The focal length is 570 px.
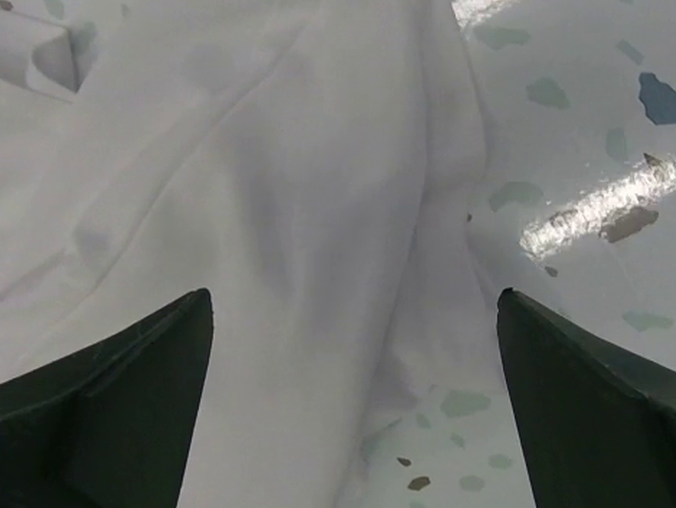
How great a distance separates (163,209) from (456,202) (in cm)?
10.8

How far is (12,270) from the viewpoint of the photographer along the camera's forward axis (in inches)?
9.61

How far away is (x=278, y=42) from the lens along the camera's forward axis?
206 millimetres

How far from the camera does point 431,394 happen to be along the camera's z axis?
0.236 metres

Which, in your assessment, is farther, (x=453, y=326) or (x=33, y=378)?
(x=453, y=326)

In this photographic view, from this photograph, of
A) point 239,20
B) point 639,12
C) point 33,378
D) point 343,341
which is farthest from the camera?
point 343,341

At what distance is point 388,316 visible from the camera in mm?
229

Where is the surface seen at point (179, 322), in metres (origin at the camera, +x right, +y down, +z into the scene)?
(-0.034, 0.015, 0.124)

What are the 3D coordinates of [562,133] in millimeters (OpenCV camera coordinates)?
(80, -43, 198)

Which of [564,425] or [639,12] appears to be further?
[639,12]

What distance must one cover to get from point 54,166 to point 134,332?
0.152 metres

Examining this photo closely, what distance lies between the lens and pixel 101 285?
0.678ft

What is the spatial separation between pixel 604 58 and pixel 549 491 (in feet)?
0.481

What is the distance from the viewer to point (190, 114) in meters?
0.219

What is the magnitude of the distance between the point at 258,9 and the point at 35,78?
9.4 centimetres

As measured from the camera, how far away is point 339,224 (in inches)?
8.72

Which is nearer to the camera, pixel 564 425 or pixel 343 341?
pixel 564 425

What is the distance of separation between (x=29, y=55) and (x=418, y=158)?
0.157 metres

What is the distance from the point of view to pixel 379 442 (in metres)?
0.246

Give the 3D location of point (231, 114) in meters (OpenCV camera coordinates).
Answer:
(-0.041, -0.053, 0.216)

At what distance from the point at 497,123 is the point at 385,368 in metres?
0.107

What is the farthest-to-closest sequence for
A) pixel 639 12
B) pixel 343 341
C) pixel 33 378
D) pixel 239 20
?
1. pixel 343 341
2. pixel 239 20
3. pixel 639 12
4. pixel 33 378

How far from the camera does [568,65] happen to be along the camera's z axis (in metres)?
0.191
